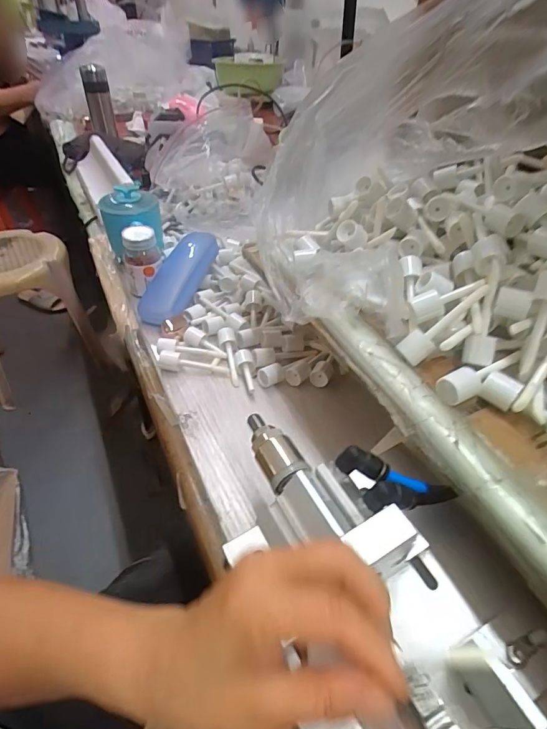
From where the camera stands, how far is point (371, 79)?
1.104 feet

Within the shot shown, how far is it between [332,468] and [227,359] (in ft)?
0.784

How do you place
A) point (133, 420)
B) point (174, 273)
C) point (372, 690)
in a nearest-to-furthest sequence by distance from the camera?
1. point (372, 690)
2. point (174, 273)
3. point (133, 420)

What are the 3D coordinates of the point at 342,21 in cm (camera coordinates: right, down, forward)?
(20.9, -104.0, 124.6)

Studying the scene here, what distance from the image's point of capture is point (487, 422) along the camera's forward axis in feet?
0.894

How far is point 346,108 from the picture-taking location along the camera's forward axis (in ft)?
1.188

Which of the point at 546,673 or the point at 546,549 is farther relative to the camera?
the point at 546,673

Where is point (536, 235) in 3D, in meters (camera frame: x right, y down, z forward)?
(0.199, -0.097, 0.310)

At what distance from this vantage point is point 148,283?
0.535 m

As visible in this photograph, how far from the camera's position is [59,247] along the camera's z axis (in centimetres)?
131.5

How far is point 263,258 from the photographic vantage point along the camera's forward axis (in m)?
0.362

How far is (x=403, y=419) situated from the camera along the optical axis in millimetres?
270

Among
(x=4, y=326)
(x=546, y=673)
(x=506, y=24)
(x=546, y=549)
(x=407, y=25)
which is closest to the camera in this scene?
(x=546, y=549)

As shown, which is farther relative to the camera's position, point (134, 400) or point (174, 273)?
point (134, 400)

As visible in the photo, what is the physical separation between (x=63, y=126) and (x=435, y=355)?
1.618 metres

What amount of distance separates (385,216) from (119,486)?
3.530 ft

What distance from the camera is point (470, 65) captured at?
27.5cm

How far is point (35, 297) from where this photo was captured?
1737 millimetres

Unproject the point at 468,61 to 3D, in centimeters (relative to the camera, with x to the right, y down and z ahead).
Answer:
(13.1, -20.3, 27.6)

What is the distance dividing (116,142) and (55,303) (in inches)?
34.87

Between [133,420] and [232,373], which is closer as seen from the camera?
[232,373]

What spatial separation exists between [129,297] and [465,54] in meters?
0.446

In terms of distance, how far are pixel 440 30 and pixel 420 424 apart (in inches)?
10.56
